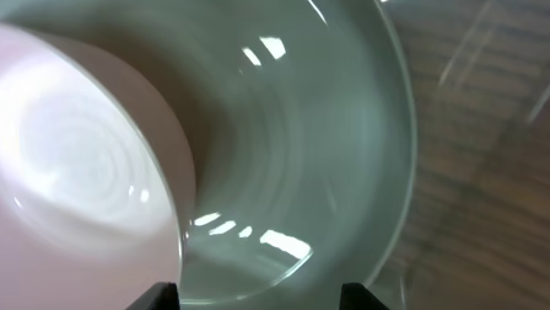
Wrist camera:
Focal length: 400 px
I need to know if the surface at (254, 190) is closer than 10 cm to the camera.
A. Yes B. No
B.
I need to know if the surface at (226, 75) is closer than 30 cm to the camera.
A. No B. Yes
B.
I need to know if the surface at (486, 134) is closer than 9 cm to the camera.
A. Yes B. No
B.
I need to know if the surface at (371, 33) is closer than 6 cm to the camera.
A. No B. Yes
A.
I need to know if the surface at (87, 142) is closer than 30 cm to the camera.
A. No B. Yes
B.
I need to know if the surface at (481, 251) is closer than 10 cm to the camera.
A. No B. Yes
A.
